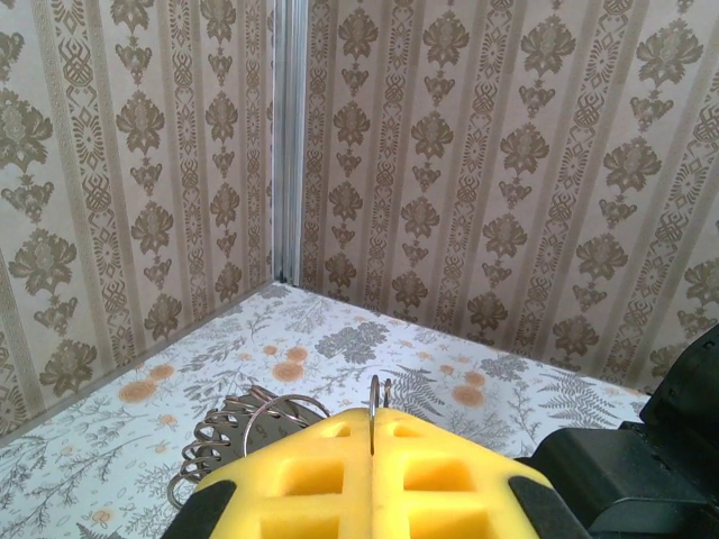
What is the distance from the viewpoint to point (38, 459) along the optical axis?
424 mm

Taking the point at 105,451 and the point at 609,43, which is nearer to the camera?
the point at 105,451

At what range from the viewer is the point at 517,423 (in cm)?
53.1

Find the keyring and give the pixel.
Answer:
(373, 393)

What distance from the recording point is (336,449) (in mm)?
72

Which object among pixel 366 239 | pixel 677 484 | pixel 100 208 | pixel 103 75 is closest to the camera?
pixel 677 484

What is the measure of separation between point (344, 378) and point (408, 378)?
0.286ft

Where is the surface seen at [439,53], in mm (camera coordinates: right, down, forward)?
(113, -320, 641)

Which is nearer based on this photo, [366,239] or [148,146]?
[148,146]

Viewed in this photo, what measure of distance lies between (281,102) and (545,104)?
42.3 cm

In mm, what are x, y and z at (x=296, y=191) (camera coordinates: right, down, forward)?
(-125, -146, 813)

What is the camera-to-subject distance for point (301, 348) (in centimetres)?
63.5

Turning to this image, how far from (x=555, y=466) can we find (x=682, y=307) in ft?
1.90

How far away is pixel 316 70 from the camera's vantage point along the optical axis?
73.1 centimetres

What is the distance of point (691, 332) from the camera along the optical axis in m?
0.62

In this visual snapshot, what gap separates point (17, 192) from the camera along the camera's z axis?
0.43 m

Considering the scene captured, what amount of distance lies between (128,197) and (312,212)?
351 millimetres

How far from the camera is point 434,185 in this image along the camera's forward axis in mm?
711
